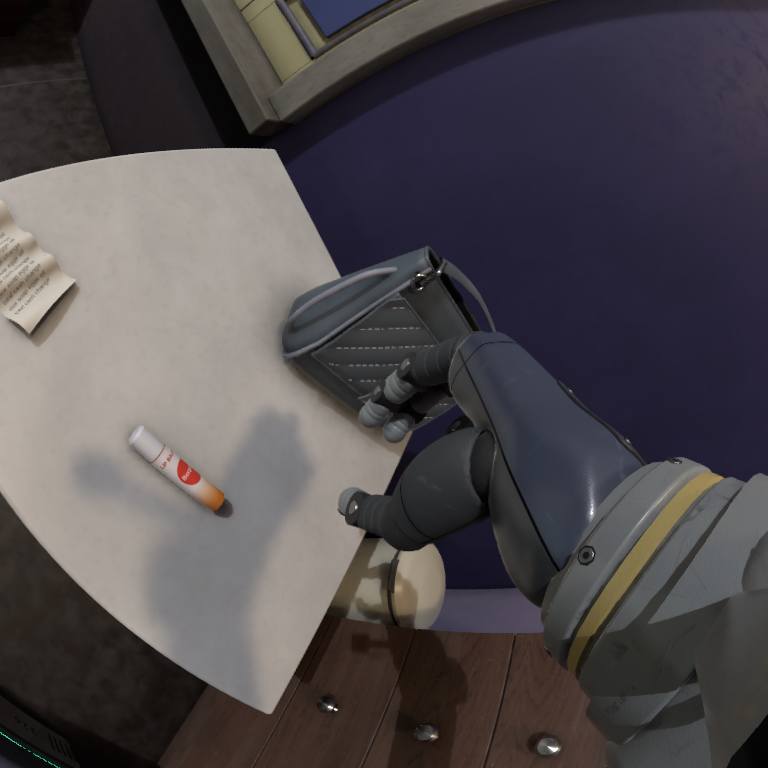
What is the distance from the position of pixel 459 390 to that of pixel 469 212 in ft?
1.483

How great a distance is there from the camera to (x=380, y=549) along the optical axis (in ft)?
2.533

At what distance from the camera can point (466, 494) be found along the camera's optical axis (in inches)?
3.73

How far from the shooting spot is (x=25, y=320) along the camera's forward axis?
0.145 m

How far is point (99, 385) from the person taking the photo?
197 millimetres

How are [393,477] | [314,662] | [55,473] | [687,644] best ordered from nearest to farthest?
[687,644]
[55,473]
[314,662]
[393,477]

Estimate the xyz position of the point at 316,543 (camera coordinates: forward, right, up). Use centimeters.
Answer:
(34.2, -7.0, -16.6)

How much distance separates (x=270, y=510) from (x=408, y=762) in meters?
0.435

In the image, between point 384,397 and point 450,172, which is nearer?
point 384,397

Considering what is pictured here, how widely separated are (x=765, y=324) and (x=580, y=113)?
472mm

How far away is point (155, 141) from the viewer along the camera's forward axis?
1.849 ft

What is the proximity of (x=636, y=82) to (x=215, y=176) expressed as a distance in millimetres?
578

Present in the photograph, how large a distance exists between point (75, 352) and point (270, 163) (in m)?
0.370

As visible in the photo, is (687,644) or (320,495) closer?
(687,644)

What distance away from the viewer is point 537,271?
489mm

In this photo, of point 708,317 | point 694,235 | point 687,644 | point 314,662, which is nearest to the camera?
point 687,644

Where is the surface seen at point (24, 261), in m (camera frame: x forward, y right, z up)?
(0.147, -0.250, 0.085)

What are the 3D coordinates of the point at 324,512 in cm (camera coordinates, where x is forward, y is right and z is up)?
(36.5, -6.4, -13.9)

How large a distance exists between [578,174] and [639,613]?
0.540 meters

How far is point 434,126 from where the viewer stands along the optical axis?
426 millimetres

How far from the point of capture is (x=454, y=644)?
1.513 feet

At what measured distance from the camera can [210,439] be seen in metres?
0.272

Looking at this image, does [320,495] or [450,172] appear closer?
[320,495]
